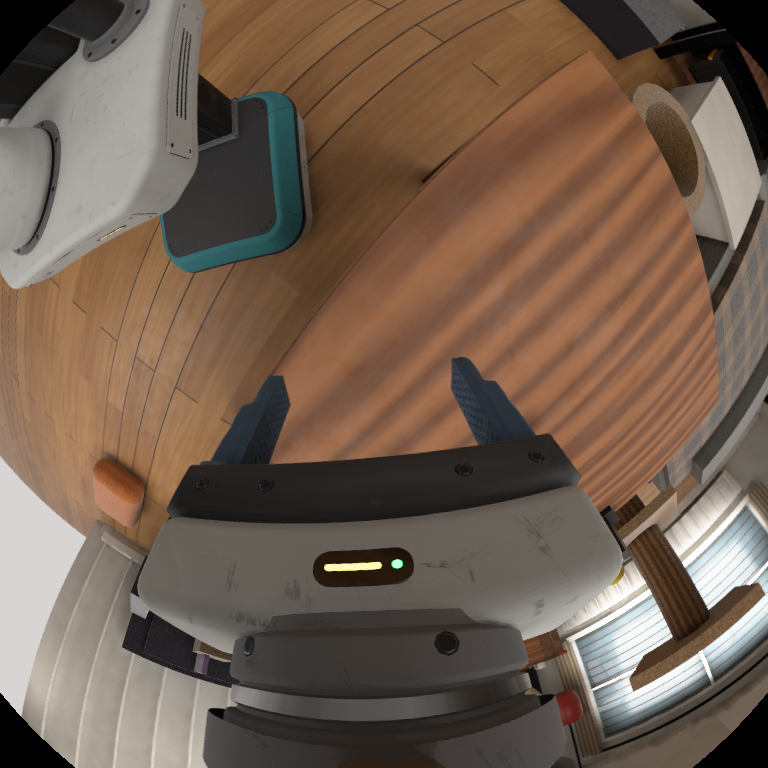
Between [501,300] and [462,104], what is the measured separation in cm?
99.7

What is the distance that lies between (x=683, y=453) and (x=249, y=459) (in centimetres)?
214.9

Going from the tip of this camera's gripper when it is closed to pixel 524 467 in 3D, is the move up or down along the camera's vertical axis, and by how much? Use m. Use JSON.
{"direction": "down", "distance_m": 0.022}

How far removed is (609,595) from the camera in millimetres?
2438

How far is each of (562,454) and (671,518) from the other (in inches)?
66.02

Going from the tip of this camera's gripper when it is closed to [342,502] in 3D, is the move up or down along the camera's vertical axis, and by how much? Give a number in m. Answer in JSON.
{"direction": "down", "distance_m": 0.028}

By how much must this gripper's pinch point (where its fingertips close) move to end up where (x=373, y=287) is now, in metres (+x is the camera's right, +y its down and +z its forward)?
(0.000, -0.077, 0.069)

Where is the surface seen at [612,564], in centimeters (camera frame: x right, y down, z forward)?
(4.6, 3.6, 3.9)

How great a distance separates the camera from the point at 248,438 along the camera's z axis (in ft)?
0.357

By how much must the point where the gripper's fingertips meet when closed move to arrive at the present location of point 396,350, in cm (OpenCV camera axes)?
(2.0, -2.8, 9.8)

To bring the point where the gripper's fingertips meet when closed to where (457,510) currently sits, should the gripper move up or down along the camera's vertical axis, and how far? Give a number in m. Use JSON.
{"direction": "down", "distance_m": 0.030}

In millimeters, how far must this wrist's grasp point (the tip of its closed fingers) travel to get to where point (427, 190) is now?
159

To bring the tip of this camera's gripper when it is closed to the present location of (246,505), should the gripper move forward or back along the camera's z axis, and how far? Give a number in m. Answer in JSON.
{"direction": "back", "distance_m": 0.100}

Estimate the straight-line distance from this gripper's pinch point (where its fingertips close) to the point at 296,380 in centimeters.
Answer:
12.8

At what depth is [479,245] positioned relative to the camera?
219 mm

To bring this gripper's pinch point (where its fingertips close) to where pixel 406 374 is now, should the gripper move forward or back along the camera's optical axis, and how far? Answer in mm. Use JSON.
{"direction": "forward", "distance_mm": 110}

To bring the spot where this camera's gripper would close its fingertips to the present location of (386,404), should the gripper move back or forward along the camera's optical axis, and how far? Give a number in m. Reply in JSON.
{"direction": "forward", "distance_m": 0.124}

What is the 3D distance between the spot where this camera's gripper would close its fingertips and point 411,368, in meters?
0.113

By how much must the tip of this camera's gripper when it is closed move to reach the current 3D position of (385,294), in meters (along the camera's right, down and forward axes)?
(0.010, -0.072, 0.073)

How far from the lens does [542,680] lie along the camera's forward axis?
229.9cm
